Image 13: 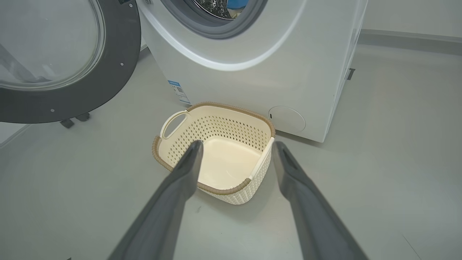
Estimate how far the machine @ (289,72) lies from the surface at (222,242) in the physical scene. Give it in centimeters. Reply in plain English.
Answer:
It comes to 42.3 cm.
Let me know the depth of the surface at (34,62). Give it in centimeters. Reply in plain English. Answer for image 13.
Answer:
It's 35.1 cm away.
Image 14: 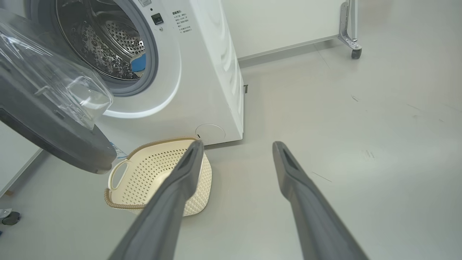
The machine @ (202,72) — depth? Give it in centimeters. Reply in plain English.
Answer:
Depth: 48.4 cm.
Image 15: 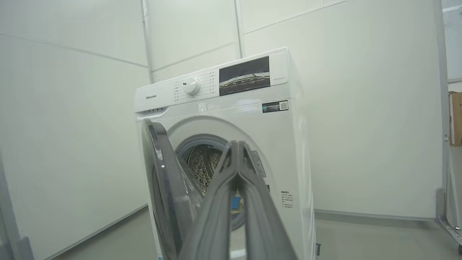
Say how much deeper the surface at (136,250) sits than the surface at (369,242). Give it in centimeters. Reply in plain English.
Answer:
The surface at (136,250) sits 17.4 cm further back.
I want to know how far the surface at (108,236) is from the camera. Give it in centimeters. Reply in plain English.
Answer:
The depth is 116.7 cm.
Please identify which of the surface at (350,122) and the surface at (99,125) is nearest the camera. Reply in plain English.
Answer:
Going with the surface at (350,122).
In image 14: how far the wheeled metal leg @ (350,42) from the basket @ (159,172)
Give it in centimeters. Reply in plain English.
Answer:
Estimated: 113.7 cm.
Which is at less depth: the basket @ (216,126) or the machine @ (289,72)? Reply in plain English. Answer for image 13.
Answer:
It looks like the machine is nearer.
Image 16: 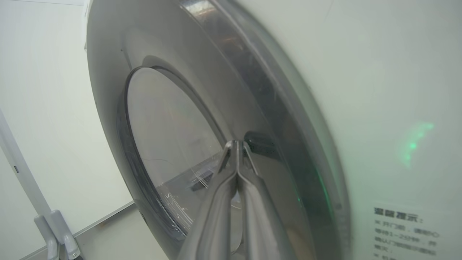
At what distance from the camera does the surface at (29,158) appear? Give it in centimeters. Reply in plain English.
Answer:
Estimated at 72.9 cm.
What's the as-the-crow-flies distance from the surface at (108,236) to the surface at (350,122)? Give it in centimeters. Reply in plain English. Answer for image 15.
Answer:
About 164.1 cm apart.
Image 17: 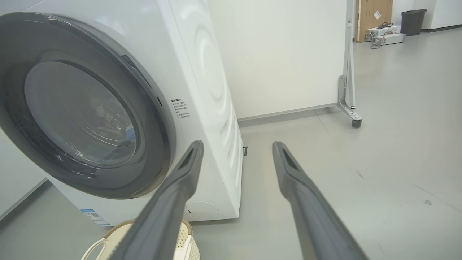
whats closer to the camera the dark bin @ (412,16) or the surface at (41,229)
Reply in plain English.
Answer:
The surface at (41,229), it seems.
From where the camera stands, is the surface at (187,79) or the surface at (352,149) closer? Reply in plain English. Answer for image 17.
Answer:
The surface at (187,79), it seems.
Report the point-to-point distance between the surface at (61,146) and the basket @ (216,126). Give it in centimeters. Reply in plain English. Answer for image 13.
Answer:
About 75.5 cm.
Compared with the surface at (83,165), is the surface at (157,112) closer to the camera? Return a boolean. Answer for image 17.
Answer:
true
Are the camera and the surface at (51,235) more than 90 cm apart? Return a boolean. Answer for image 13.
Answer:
false
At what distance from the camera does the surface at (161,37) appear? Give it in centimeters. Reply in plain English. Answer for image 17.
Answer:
31.3 cm or so.
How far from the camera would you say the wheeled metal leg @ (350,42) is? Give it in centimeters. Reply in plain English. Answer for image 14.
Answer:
I'd say 91.8 cm.
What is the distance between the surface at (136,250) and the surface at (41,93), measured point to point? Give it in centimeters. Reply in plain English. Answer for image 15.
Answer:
My estimate is 99.7 cm.
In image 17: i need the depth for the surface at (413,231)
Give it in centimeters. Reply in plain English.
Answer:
Close to 46.2 cm.
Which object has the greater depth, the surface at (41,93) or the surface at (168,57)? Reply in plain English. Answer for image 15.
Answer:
Probably the surface at (168,57).
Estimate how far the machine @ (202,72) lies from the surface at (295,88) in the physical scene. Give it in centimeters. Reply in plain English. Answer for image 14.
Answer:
I'd say 55.4 cm.
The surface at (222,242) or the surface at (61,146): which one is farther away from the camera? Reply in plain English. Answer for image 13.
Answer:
That's the surface at (61,146).
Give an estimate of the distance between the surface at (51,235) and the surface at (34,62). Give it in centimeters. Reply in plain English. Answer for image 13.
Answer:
Looks like 49.7 cm.
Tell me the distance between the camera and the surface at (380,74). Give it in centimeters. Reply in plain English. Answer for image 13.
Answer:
The surface at (380,74) sits about 68.5 cm away.
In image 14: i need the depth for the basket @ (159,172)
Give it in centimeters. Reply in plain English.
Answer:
It's roughly 68.7 cm from the lens.
